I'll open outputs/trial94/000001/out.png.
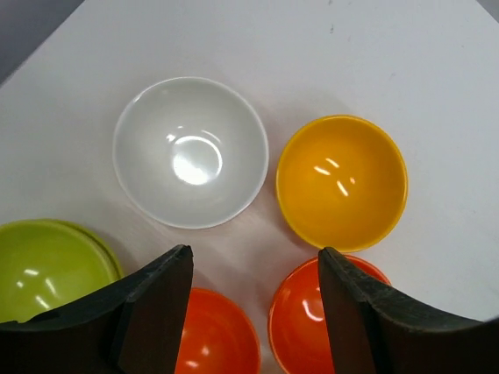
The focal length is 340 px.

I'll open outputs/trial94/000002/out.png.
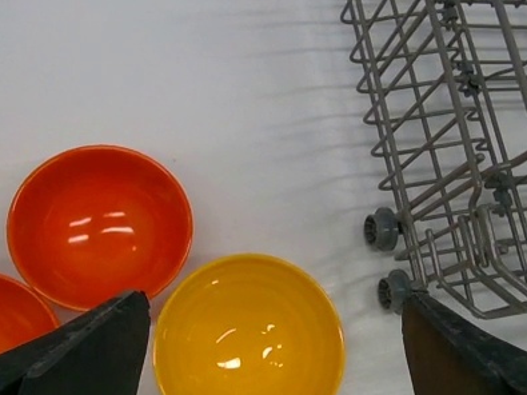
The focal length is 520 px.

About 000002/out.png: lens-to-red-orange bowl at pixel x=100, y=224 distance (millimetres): 352
